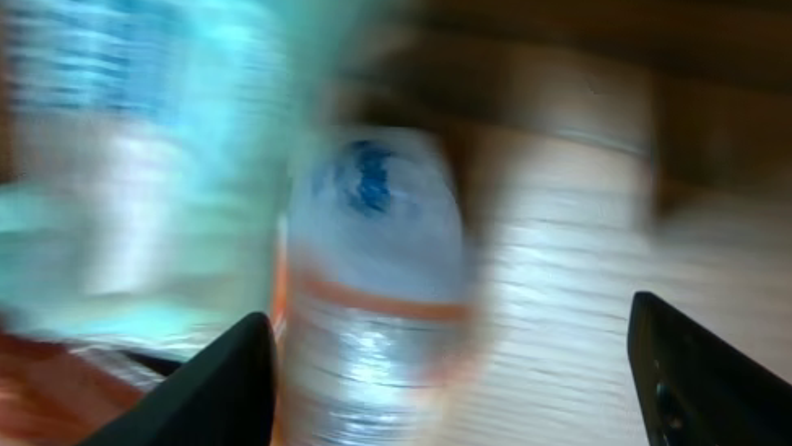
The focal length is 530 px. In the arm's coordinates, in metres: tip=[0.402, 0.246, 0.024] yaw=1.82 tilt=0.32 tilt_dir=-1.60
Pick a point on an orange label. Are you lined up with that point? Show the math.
Orange label: at (384, 303)
Where the gripper would land: (452, 318)
Error right in the image ~ -0.012 m
Error up in the image ~ 0.005 m
Image right, in the arm's axes = (cos(yaw), sin(yaw)) = (cos(1.82), sin(1.82)) = (-0.247, 0.969)
Image up, in the arm's axes = (-sin(yaw), cos(yaw)) = (-0.969, -0.247)
Move = error right * image right + error up * image up = -0.012 * (-0.247, 0.969) + 0.005 * (-0.969, -0.247) = (-0.002, -0.013) m
New position = tip + move = (0.402, 0.246) + (-0.002, -0.013) = (0.400, 0.233) m
Distance to move = sqrt((-0.002)**2 + (-0.013)**2) = 0.013 m
Lined up (within 0.02 m)? 0.013 < 0.02, so yes
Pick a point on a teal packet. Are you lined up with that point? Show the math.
Teal packet: at (135, 77)
Where the gripper would land: (452, 318)
Error right in the image ~ -0.069 m
Error up in the image ~ 0.043 m
Image right, in the arm's axes = (cos(yaw), sin(yaw)) = (cos(1.82), sin(1.82)) = (-0.247, 0.969)
Image up, in the arm's axes = (-sin(yaw), cos(yaw)) = (-0.969, -0.247)
Move = error right * image right + error up * image up = -0.069 * (-0.247, 0.969) + 0.043 * (-0.969, -0.247) = (-0.025, -0.077) m
New position = tip + move = (0.402, 0.246) + (-0.025, -0.077) = (0.377, 0.169) m
Distance to move = sqrt((-0.025)**2 + (-0.077)**2) = 0.081 m
Lined up (within 0.02 m)? 0.081 >= 0.02, so no
